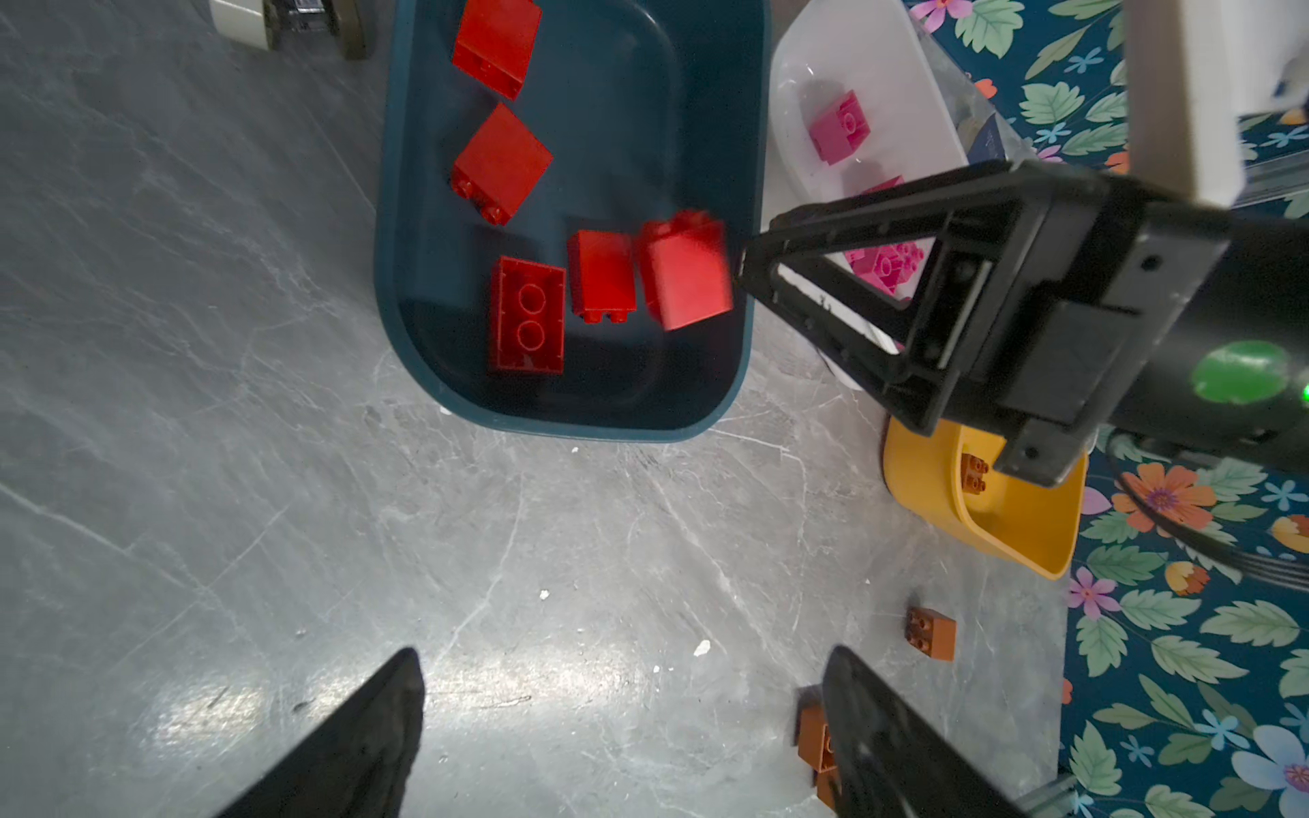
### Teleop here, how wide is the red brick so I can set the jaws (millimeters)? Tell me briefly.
My estimate is 39 millimeters.

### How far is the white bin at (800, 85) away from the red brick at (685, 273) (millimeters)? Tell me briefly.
Around 229 millimeters, point to point.

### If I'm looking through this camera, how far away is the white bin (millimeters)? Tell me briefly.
Roughly 330 millimeters from the viewpoint.

